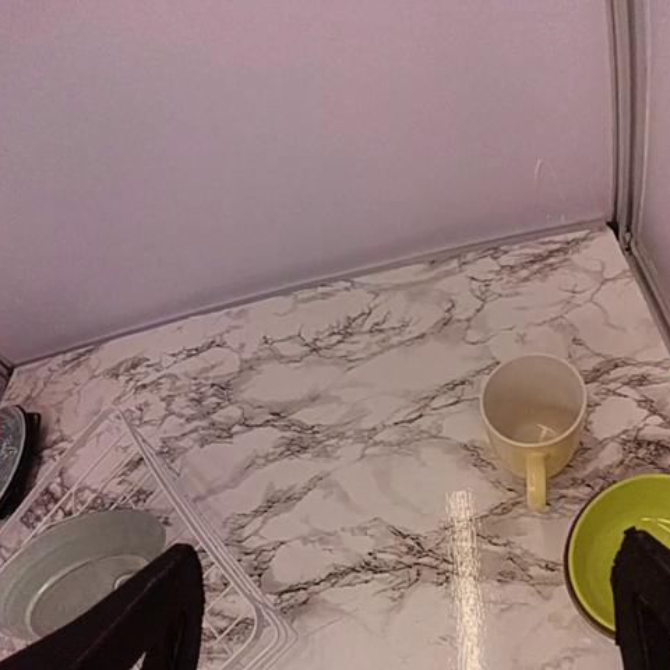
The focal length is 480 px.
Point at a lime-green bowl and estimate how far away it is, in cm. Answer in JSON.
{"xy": [665, 505], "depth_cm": 29.1}
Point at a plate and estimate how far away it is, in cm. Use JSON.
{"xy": [87, 554], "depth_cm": 29.4}
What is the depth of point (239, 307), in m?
0.664
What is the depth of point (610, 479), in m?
0.383
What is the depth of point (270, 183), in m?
0.548
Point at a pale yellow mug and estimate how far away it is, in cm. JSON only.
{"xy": [533, 394], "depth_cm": 38.9}
